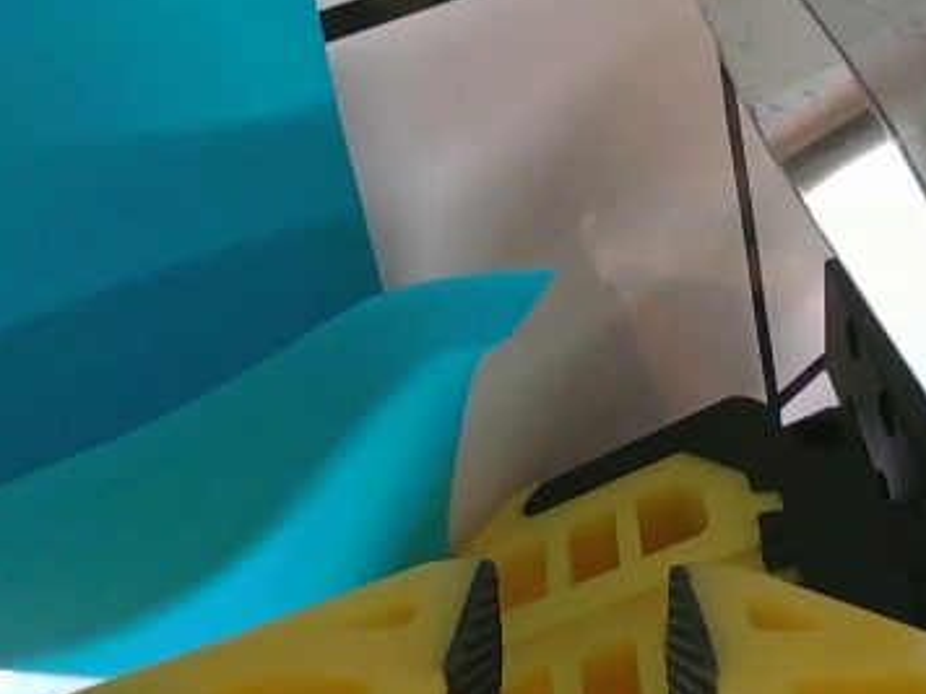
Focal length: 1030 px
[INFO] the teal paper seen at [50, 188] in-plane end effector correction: left: 0.055 m / up: 0.030 m
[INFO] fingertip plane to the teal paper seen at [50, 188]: 0.027 m
